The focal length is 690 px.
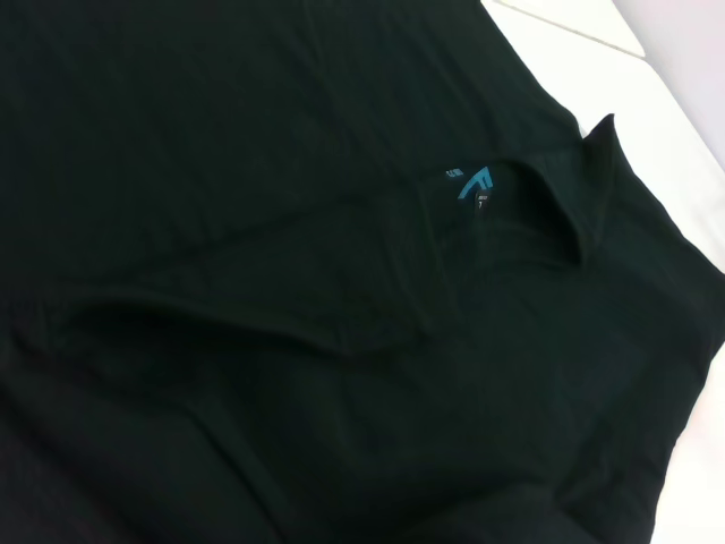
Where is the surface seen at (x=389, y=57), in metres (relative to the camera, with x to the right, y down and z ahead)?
(0.021, -0.135, 0.426)

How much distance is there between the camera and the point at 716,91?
0.85 metres

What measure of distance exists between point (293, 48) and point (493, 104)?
0.584 ft

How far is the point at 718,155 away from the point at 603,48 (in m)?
0.21

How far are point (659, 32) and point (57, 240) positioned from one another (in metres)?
0.87

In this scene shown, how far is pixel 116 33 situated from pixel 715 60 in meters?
0.79

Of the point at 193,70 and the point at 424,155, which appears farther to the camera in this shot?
the point at 424,155

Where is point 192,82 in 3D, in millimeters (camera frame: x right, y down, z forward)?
(-70, -84, 300)

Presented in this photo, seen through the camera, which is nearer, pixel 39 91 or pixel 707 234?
pixel 39 91

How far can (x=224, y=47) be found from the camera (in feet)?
1.07

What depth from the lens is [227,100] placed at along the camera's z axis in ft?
1.01

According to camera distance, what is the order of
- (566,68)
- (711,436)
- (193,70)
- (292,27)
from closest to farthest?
(193,70) < (292,27) < (711,436) < (566,68)

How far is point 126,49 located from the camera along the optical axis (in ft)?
0.92

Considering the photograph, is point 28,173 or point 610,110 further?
point 610,110

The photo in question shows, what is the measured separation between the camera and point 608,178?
0.53 metres

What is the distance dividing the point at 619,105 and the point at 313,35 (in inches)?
16.99

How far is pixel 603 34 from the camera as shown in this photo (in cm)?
80.0

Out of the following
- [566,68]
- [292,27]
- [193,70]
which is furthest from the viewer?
[566,68]

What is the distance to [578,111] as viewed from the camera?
60.5 centimetres

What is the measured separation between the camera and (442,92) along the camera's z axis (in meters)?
0.45

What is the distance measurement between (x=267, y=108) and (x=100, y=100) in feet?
0.28

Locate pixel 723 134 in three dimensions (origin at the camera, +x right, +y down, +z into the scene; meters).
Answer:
(0.448, -0.173, 0.847)

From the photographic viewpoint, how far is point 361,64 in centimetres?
40.0
